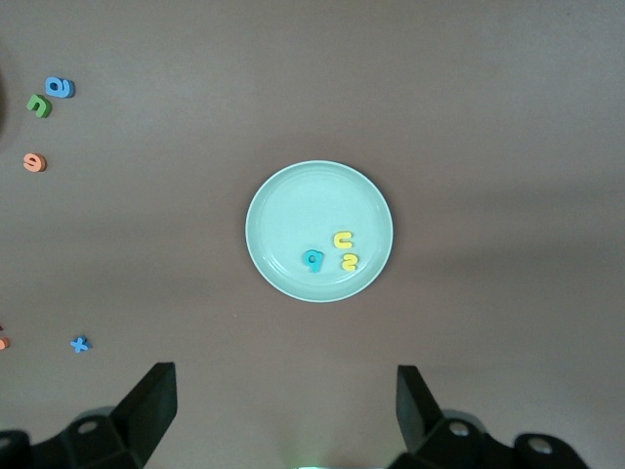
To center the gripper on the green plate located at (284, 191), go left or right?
Left for the green plate located at (284, 191).
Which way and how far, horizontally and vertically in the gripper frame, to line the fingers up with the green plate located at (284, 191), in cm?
You'd move 2.7 centimeters to the left and 8.0 centimeters up.
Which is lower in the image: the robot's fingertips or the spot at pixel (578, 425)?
In the image, the spot at pixel (578, 425) appears lower than the robot's fingertips.
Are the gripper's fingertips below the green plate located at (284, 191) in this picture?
Yes.
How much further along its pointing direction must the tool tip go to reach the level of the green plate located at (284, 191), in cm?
Approx. 36.2 centimeters.
